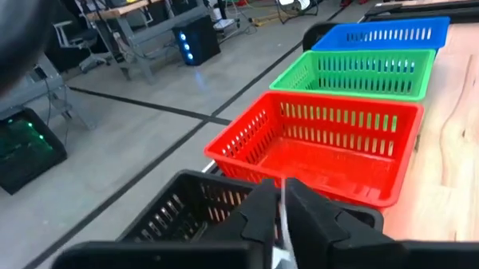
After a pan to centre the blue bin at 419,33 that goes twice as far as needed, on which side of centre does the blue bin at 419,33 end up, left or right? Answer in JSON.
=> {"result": "left"}
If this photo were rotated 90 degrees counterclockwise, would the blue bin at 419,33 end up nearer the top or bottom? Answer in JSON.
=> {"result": "top"}
